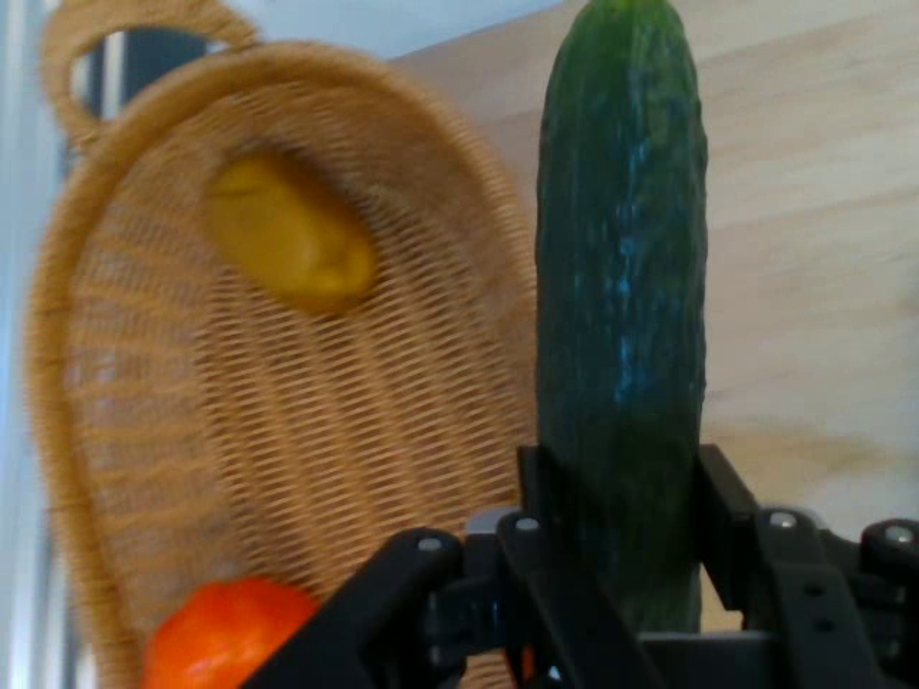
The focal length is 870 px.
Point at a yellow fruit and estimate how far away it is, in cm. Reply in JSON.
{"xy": [279, 221], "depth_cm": 39.0}
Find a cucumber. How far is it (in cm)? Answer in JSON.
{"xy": [623, 147], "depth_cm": 15.6}
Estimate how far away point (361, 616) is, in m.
0.11
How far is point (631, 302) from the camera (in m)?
0.16
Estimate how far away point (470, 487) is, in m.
0.40
